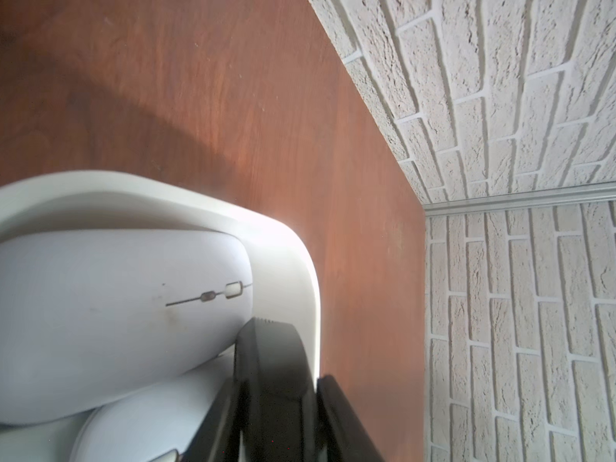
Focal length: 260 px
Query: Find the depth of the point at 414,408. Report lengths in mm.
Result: Roughly 626 millimeters from the viewpoint.
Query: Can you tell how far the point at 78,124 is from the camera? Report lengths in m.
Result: The depth is 0.115 meters.
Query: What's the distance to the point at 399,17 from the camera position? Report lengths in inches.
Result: I'd estimate 14.2 inches.
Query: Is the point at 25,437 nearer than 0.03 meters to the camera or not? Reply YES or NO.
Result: NO
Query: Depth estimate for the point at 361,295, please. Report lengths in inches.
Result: It's about 15.4 inches away.
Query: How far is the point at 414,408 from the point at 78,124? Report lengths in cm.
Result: ~76.2 centimeters
